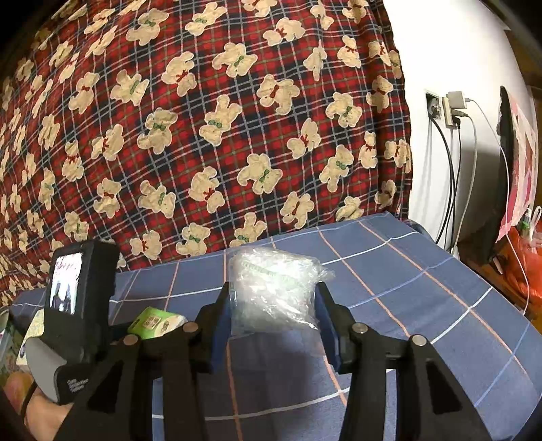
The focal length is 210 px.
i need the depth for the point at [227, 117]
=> 11.5 inches
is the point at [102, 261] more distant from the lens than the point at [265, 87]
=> no
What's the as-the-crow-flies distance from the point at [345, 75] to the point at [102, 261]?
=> 17.5 inches
